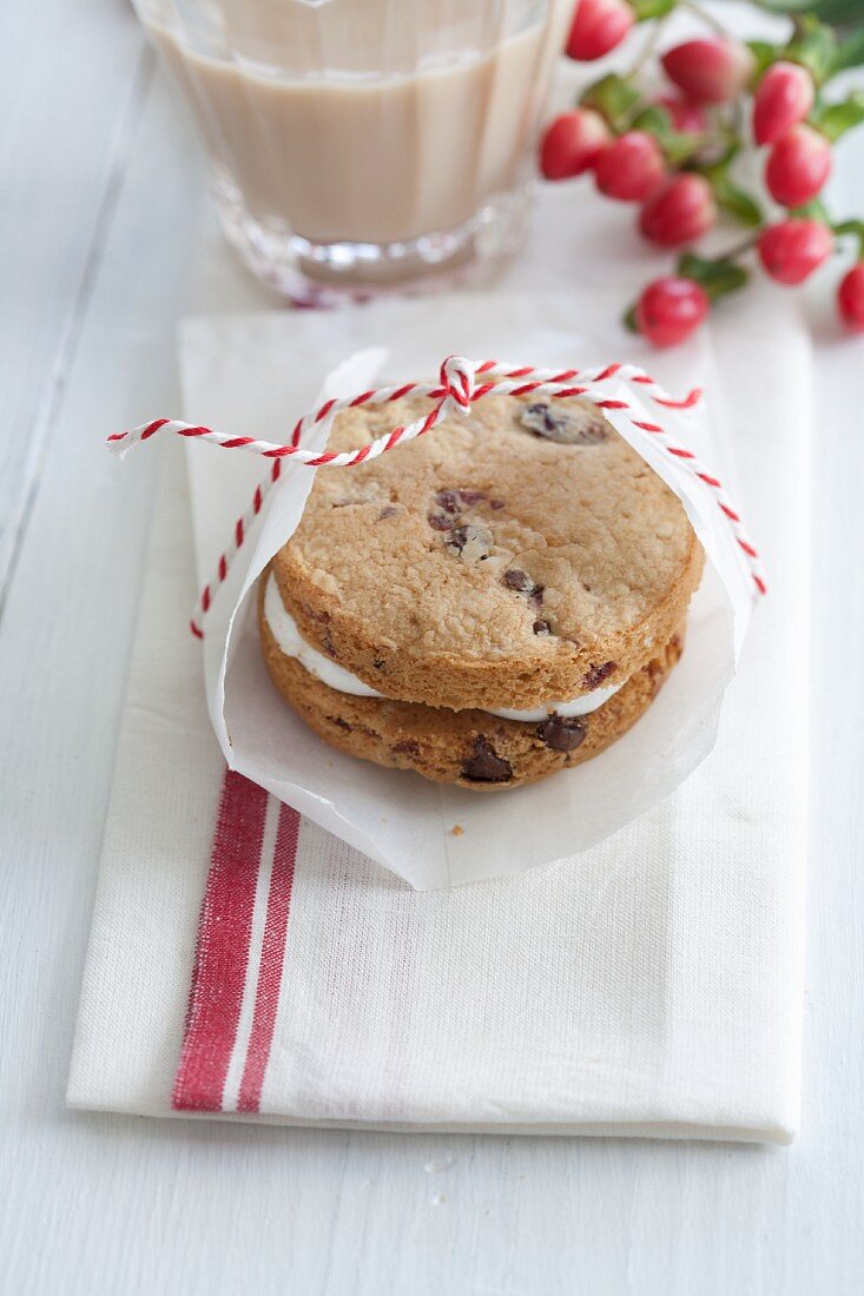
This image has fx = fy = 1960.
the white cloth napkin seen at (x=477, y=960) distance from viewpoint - 34 cm.
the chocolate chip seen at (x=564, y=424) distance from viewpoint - 37 cm.
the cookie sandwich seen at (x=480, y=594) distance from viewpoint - 35 cm.
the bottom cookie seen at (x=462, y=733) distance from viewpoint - 35 cm.
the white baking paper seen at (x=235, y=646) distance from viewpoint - 38 cm.
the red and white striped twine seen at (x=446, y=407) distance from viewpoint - 35 cm.
